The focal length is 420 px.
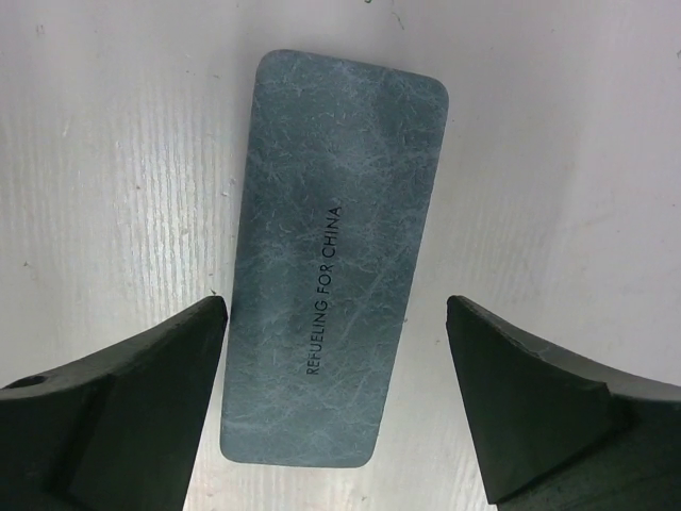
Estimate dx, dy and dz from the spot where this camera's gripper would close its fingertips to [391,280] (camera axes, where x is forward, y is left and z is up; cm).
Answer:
(0.5, -2.1, 0.8)

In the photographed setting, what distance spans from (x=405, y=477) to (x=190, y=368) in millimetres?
161

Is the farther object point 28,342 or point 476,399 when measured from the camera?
point 28,342

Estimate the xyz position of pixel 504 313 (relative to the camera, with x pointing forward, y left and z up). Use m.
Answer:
(0.202, -0.080, -0.028)

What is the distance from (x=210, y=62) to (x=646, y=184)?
0.199 meters

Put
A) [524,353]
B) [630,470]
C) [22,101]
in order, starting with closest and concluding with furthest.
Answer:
[630,470] < [524,353] < [22,101]

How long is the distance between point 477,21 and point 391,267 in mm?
104

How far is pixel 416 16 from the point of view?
0.160 metres

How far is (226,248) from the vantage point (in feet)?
0.585

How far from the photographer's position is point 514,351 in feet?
0.310

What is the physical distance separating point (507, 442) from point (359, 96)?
0.109m

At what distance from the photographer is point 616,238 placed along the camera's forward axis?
19.8cm

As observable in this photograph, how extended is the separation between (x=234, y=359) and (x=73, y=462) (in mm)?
91

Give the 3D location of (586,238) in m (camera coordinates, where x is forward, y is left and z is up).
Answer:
(0.196, -0.117, 0.009)

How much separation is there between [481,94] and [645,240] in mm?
111

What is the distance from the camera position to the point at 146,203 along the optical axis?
6.67 inches

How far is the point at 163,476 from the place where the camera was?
9.8 cm

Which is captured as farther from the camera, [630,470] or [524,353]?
[524,353]

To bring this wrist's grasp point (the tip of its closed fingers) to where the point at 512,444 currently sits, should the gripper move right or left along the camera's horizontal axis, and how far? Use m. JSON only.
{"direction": "right", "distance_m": 0.042}

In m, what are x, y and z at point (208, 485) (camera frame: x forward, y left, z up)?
(0.213, 0.068, -0.118)

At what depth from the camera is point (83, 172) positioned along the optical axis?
0.163 meters

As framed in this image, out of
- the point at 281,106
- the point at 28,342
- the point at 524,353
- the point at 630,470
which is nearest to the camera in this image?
the point at 630,470

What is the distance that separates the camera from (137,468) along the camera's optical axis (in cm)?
8.6

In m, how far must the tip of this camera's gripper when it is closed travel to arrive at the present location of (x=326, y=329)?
0.013

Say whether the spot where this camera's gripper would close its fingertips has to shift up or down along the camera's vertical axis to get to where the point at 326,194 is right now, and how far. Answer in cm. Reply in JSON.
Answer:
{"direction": "up", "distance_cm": 3.8}

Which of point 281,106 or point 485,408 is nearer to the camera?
point 485,408

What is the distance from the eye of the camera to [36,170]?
0.161 metres
